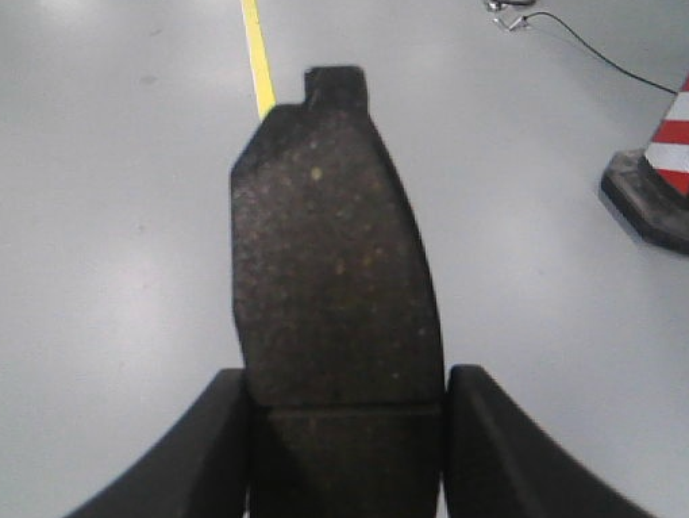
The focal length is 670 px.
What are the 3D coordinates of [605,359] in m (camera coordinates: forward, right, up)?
(1.343, 0.524, -0.201)

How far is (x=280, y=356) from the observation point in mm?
150

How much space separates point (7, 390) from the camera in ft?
4.210

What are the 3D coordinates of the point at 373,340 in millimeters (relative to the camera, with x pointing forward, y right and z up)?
(151, 6, -18)

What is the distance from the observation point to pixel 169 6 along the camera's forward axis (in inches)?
102.11

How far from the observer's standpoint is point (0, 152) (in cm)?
186.5

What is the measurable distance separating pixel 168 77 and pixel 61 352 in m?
1.131

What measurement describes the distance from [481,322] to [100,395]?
0.771 m

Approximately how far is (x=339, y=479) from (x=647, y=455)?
1.199 m

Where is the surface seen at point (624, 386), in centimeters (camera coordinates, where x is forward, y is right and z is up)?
(129.5, 54.1, -24.6)

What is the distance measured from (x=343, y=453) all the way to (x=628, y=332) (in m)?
1.378

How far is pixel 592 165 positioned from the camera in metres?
1.834

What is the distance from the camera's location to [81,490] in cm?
113.0

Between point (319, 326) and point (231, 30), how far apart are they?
8.090ft

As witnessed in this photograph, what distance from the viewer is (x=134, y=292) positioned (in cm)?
146.1

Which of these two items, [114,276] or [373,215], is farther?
[114,276]

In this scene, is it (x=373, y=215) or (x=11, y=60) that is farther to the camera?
(x=11, y=60)

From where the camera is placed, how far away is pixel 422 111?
2037 millimetres

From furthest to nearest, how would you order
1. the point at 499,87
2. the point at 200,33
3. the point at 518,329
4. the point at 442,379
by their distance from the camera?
1. the point at 200,33
2. the point at 499,87
3. the point at 518,329
4. the point at 442,379

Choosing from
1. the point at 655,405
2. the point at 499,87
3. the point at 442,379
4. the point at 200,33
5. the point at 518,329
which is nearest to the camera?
the point at 442,379

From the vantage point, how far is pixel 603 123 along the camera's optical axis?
78.39 inches

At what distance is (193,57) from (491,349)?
59.26 inches
